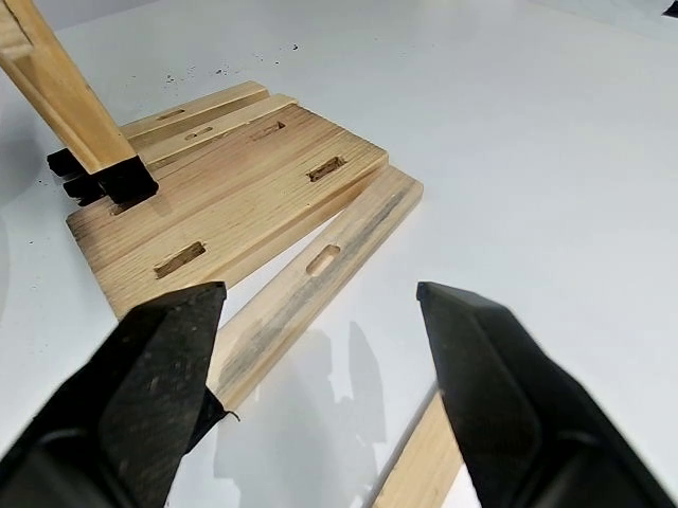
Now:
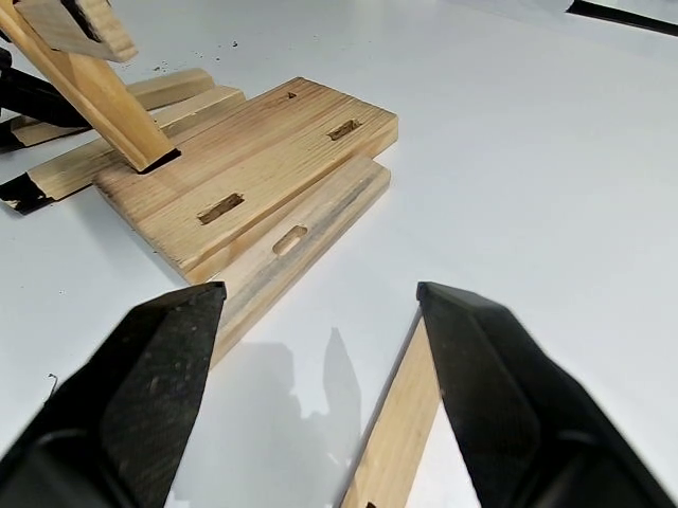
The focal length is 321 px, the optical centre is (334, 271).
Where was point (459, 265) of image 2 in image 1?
hidden
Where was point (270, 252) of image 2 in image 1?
[304, 273]
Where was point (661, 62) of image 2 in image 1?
out of view
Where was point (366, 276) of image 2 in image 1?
[400, 305]
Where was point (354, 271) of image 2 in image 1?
[388, 298]
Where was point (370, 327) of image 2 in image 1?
[398, 362]
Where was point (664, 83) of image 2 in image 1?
out of view
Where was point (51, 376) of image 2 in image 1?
hidden
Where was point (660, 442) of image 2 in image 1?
out of view
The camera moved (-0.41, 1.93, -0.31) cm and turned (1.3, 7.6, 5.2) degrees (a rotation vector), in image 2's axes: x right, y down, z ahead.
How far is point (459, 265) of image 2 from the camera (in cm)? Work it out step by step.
Same point in image 1: hidden, so can't triangulate
Depth ≈ 20.3 cm
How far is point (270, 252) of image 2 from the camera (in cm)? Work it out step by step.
Same point in image 1: (304, 273)
Lens distortion: small
Corrected for the turn = (304, 273) rotated by (-1.3, -7.6, -5.2) degrees = (261, 285)
Parallax in y = 285 - 252 = 33 px
Pixels from centre = 285 - 271 = 14 px
Depth = (focal length · move down - pixels from centre · move ahead) / parallax = (321 · 1.93 - 14 · (-0.31)) / 33 = (619.53 - (-4.34)) / 33 = 623.87 / 33 = 18.9 cm
